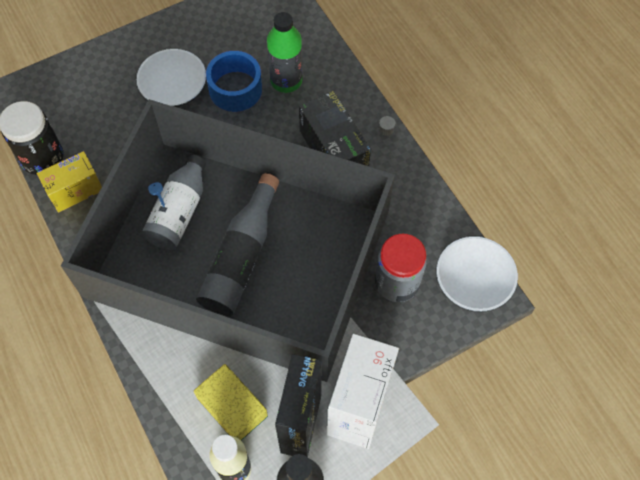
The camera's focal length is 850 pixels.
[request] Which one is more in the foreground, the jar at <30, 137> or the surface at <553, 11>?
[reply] The jar at <30, 137> is the nearer one.
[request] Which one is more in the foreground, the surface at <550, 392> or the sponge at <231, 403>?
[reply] The sponge at <231, 403> is the nearer one.
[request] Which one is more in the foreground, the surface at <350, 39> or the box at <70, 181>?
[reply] The box at <70, 181> is the nearer one.
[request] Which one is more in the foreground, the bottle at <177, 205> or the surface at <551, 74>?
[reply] The bottle at <177, 205> is the nearer one.
